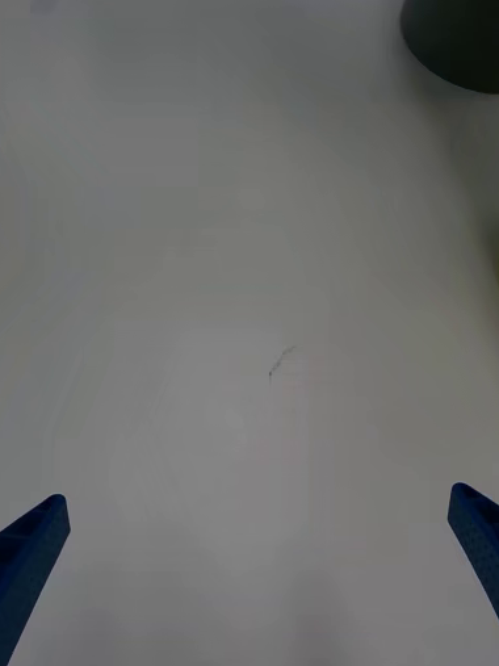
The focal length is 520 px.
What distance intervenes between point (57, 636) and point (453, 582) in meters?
0.23

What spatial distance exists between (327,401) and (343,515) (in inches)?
2.92

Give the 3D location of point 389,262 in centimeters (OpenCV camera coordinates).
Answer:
(10.8, -5.5, 40.1)

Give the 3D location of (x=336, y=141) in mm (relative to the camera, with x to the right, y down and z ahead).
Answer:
(75, -164, 448)

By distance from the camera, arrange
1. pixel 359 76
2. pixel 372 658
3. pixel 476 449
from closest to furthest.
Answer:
pixel 372 658, pixel 476 449, pixel 359 76

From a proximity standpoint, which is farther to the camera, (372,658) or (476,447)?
(476,447)

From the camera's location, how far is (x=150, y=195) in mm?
399

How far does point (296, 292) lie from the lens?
1.238ft

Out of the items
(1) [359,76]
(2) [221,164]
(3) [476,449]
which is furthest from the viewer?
(1) [359,76]

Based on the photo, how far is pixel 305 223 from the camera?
0.41 metres

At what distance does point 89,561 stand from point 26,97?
0.36m

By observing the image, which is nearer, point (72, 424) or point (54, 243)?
point (72, 424)

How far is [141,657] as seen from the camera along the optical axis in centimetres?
27.1

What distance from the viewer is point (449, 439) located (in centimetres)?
34.6

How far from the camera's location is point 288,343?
35.9 centimetres

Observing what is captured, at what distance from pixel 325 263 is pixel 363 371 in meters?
0.09

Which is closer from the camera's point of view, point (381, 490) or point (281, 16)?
point (381, 490)

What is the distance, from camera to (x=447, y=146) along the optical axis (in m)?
0.46

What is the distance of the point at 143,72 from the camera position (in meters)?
0.45

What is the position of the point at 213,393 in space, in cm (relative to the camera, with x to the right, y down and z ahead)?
(-2.4, 4.0, 33.8)

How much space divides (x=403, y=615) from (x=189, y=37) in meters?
0.49

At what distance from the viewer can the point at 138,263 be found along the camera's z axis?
37.4 cm

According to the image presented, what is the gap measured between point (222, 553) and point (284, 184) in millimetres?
280
